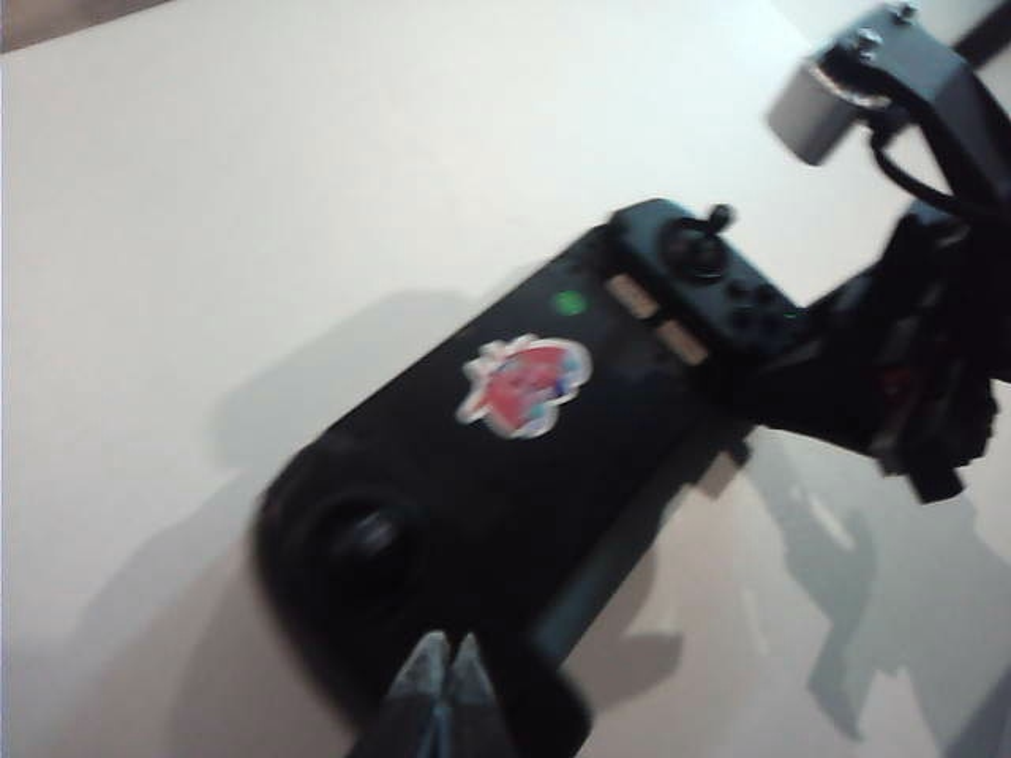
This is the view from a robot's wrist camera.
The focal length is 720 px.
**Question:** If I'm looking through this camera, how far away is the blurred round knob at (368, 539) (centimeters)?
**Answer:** 18.3cm

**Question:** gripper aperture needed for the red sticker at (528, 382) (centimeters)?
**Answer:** 3.8cm

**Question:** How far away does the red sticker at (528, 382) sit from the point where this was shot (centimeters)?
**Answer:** 23.6cm

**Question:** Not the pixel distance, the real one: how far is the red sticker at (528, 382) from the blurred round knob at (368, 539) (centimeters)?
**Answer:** 7.8cm

